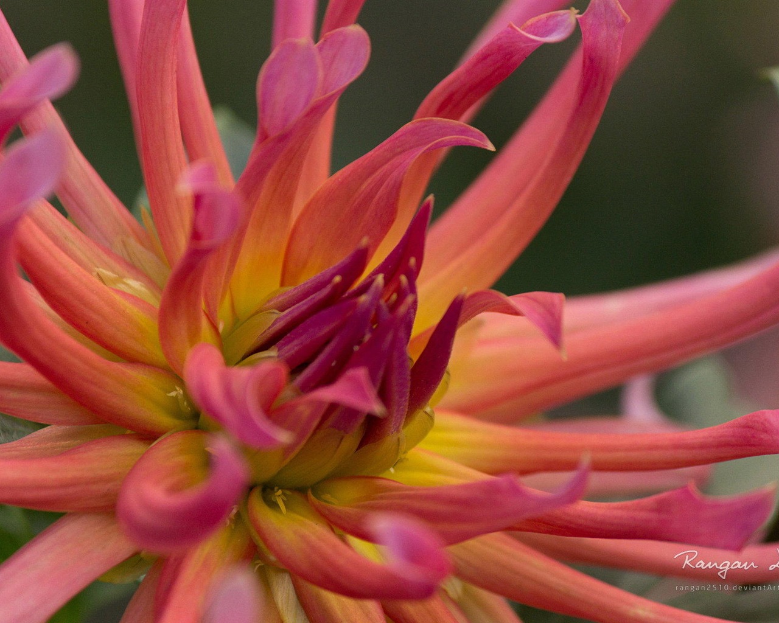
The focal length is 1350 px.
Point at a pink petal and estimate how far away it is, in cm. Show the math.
Location: (289, 168)
Opposite edges: (238, 311), (352, 25)
Size in pixels = √((352 − 238)² + (311 − 25)²) = 308 px
Real size ≈ 4.0 cm
Distance = focal length × real size ÷ size in pixels = 1350 × 4.0 ÷ 308 = 17.5 cm
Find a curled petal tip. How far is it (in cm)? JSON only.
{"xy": [411, 547], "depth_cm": 13.2}
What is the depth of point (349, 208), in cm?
18.1
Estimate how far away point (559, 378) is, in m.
0.203
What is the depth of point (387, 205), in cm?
17.8
